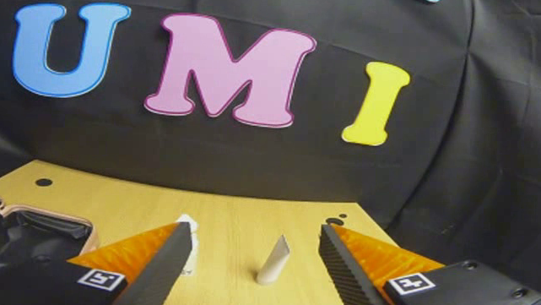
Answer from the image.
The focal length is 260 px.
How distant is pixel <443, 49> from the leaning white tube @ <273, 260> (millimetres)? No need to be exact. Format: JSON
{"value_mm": 932}
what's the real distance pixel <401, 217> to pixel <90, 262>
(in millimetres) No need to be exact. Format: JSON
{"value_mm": 1179}
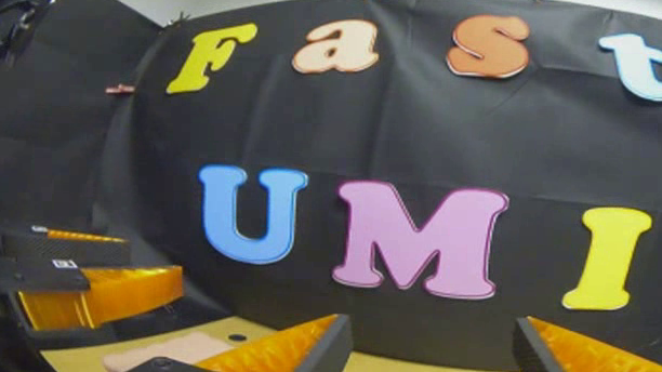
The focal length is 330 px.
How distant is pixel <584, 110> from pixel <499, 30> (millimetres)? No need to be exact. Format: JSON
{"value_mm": 328}
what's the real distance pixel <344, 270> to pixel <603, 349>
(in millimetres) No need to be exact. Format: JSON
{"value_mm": 703}
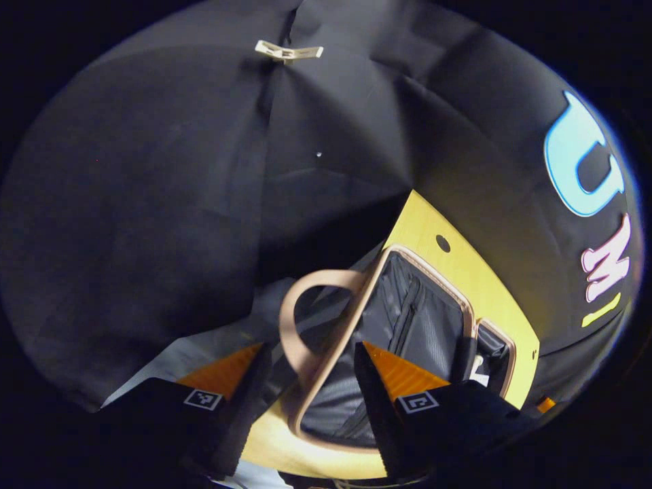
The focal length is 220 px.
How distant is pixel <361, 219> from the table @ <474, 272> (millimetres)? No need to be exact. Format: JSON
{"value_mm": 406}
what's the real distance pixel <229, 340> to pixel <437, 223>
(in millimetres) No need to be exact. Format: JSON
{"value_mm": 871}
